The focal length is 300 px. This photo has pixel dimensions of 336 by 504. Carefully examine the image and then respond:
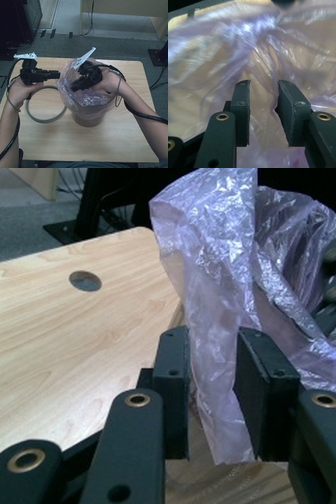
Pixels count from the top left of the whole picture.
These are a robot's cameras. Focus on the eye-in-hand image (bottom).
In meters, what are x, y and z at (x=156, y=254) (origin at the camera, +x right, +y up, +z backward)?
(-0.023, 0.164, -0.610)

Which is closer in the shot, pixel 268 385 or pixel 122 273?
pixel 268 385

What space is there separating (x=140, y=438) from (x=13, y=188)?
2.185 meters

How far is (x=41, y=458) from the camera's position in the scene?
5.8 cm

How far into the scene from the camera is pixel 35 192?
1895mm

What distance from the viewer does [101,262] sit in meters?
0.528

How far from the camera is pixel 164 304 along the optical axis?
0.510 metres

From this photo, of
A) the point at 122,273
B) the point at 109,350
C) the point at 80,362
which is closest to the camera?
the point at 80,362

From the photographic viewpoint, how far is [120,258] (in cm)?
55.7

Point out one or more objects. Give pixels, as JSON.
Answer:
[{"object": "plastic bag", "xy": [240, 273]}]

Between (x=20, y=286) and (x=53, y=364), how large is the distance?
138 millimetres

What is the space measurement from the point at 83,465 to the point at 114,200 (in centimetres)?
174.2

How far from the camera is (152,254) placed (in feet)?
1.985

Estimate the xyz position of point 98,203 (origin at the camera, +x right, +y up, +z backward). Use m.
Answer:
(-0.354, 0.681, -1.582)

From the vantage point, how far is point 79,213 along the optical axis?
162.2cm

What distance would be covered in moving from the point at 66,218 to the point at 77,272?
1515 mm

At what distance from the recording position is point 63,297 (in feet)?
1.443

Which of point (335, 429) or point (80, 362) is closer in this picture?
point (335, 429)
